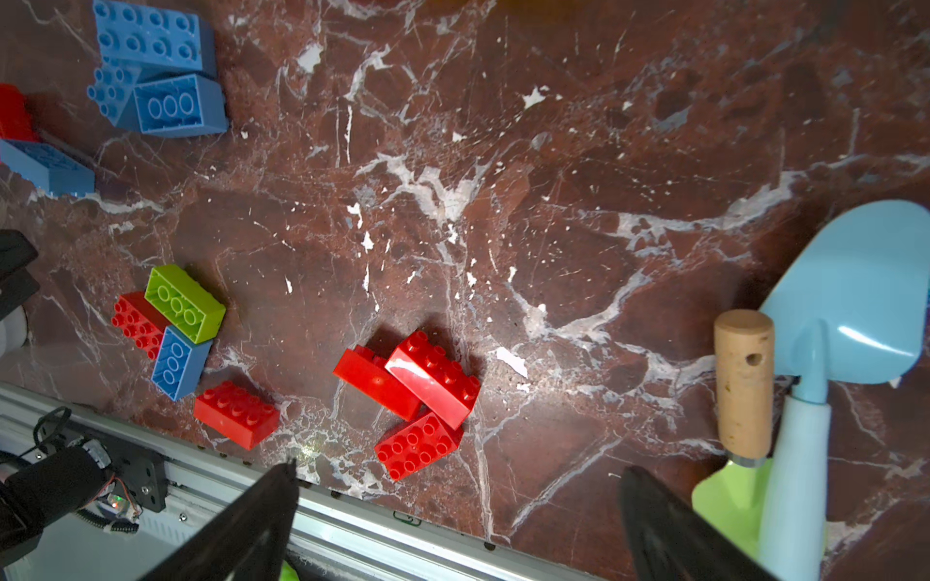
Operator: Tapping the lime green lego at pixel (176, 295) on its right side as the camera sees it: will that move the lime green lego at pixel (176, 295) away from the light blue trowel? Format: JSON
Robot: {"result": "yes"}
Operator: Should an alarm that triggers when the light blue trowel is right of the gripper in the camera view stay silent? Format: JSON
Robot: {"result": "no"}
Operator: Pulled directly away from the camera, would the light blue trowel lead the way ahead of the lime green lego at pixel (176, 295)? Format: JSON
Robot: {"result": "no"}
